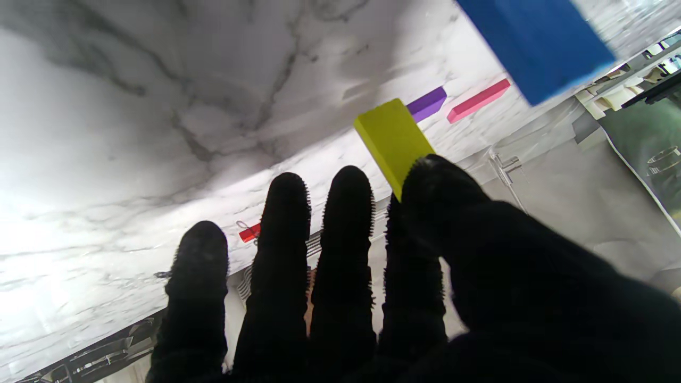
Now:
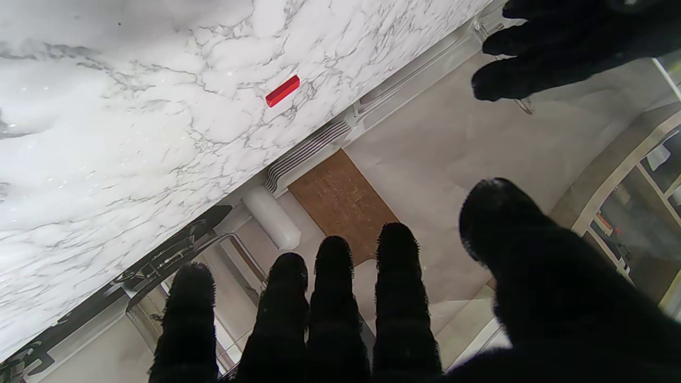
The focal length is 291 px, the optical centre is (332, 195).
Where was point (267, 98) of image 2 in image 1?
[240, 235]
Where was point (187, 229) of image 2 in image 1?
[124, 328]
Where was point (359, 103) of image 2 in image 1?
hidden
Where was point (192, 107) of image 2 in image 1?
[102, 267]
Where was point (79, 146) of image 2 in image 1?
out of view
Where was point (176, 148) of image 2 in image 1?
[82, 298]
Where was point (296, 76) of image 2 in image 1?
hidden
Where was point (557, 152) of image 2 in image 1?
hidden
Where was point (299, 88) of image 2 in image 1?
hidden
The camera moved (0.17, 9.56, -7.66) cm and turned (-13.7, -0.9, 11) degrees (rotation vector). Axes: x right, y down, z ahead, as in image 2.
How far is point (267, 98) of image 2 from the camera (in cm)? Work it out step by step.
Match in image 1: (240, 235)
Lens distortion: small
Without the rotation = (240, 235) rotated by (13.7, 0.9, -11) degrees = (249, 182)
Parallax in y = 182 - 98 = 84 px
Pixels from centre = 182 - 195 = -13 px
Depth = (focal length · move down - pixels from centre · move ahead) / parallax = (291 · 9.56 - (-13) · (-7.66)) / 84 = (2781.96 - 99.58) / 84 = 2682.38 / 84 = 31.9 cm
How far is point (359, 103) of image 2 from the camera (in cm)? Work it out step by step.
Match in image 1: hidden, so can't triangulate
Depth by eye ≈ 72.9 cm
